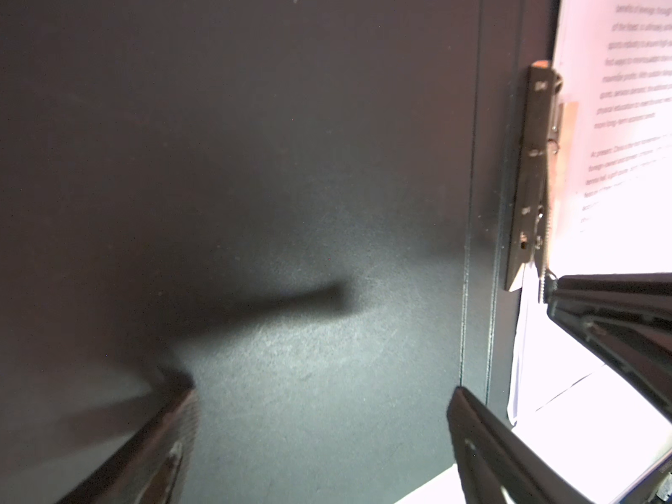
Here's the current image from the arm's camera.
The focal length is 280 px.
### Would the surface at (82, 121) be more than 10 cm from the camera in this shot? True or false?
false

### Would the surface at (56, 362) be more than 5 cm from the camera in this shot? True or false?
true

### Would the surface at (57, 272) be more than 3 cm from the camera in this shot? True or false?
true

### Would the surface at (438, 242) be more than 30 cm from the camera in this shot? True or false?
false

### Would the surface at (367, 397) be more than 32 cm from the camera in this shot? True or false?
false

### Would the surface at (272, 364) be more than 5 cm from the camera in this shot? True or false?
true

### From this vantage point, how far off is the surface at (200, 273)?
about 8.4 cm

